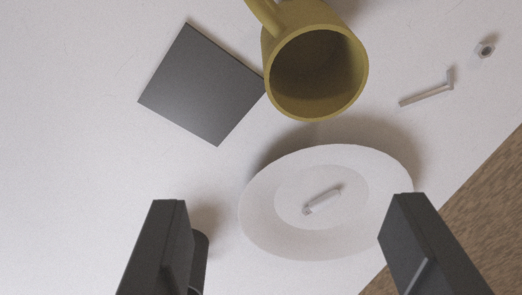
Q: How far to go forward till I'm level with the surface at column 379, row 18, in cm? Leave out the unit.
A: 19.5
Q: Does the tile at column 202, row 87 appear on the left or right relative to the tool tip?
A: left
Q: In 3D, how far are the fingertips from the plate at column 309, row 181, in cm? Leave out the unit.
A: 26.0
Q: How big is the sideways gap from the hand to the surface at column 379, row 18, and which way, in cm?
A: right 9.4
Q: Work out how far left or right the hex key at column 431, row 92 is from the claw. In cm, please.
A: right 15.8
Q: After a 11 cm push forward along its pointing axis, is the end effector still shy of the tile at column 202, row 87? Yes or no?
A: Yes
